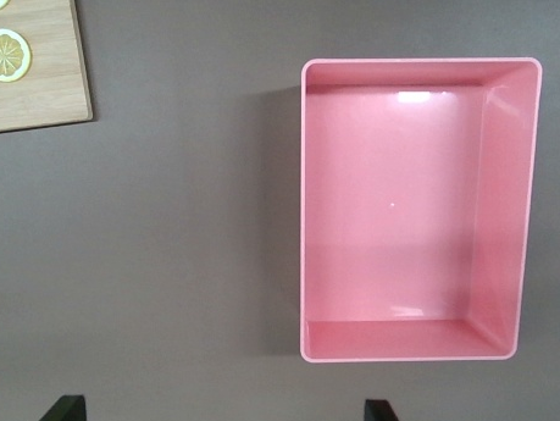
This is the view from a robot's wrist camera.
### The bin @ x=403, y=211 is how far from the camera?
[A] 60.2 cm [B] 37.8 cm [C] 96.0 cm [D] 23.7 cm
[A]

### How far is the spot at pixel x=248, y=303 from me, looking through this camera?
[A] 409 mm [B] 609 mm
[B]

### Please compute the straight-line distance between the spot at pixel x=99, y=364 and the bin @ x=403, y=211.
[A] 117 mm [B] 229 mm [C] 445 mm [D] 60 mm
[C]

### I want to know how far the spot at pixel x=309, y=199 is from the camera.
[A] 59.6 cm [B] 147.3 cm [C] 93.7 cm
[A]

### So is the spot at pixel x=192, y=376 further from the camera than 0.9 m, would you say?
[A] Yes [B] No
[B]

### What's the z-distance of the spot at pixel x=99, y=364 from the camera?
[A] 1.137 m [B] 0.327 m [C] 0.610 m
[C]

